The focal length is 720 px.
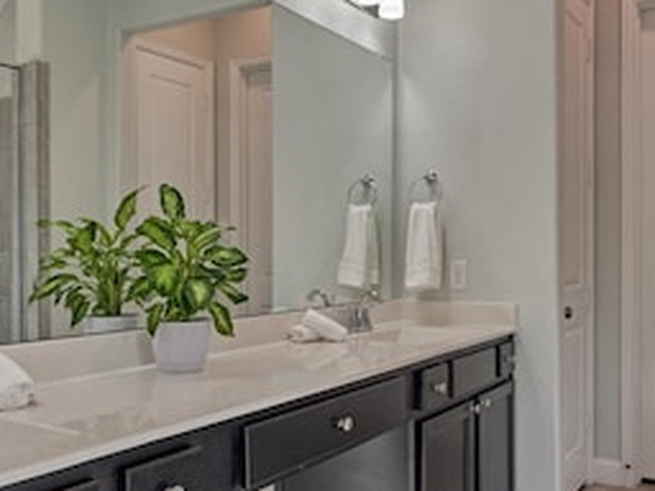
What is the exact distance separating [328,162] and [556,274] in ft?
3.10

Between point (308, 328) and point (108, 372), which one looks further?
point (308, 328)

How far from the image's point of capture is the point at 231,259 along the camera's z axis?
1707 millimetres

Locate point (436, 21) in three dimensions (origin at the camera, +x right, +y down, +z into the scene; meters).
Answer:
(0.45, -0.91, 2.91)

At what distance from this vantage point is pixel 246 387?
4.88ft

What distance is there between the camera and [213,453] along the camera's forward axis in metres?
1.29

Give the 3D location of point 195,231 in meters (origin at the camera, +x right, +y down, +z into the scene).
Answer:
(-0.30, -0.03, 1.70)

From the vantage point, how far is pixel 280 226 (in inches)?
93.4

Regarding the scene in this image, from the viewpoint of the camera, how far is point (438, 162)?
2887mm

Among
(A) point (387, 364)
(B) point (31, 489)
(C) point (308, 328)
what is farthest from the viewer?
(C) point (308, 328)

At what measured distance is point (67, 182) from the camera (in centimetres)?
171

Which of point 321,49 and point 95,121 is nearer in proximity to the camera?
point 95,121

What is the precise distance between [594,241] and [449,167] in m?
0.96

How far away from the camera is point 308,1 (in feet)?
8.23

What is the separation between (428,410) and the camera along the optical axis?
2.04m

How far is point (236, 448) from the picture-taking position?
134 centimetres

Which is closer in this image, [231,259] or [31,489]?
[31,489]

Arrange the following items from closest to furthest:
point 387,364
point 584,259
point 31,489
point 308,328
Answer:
point 31,489, point 387,364, point 308,328, point 584,259

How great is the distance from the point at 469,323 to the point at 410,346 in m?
0.71

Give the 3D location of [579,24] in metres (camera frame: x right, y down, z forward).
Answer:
(1.14, -0.99, 3.14)

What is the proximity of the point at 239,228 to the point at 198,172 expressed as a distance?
0.22m

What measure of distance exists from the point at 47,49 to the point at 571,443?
8.28 feet

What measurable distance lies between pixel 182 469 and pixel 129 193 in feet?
2.78
